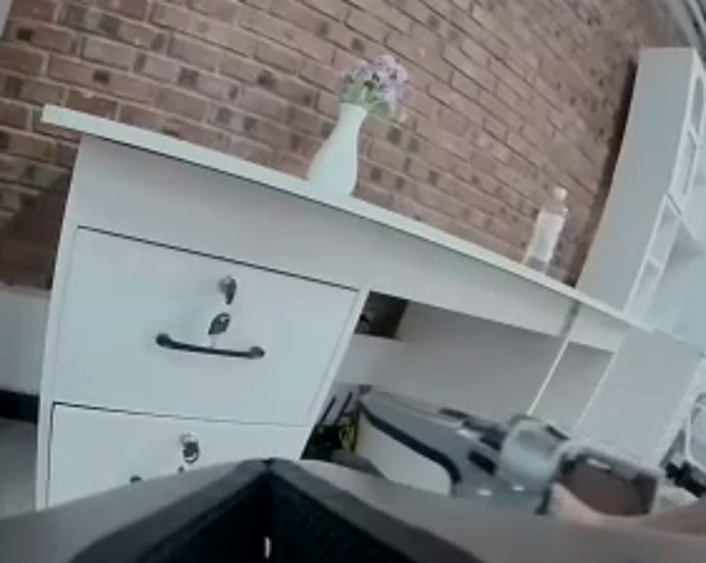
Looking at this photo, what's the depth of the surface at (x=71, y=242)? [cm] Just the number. 26.3
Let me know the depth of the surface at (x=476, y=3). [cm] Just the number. 101.2
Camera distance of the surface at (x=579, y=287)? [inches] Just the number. 63.8
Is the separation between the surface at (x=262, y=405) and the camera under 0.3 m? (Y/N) N
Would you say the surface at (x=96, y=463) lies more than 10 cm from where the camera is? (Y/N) Y
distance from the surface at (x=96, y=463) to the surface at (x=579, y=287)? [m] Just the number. 1.817
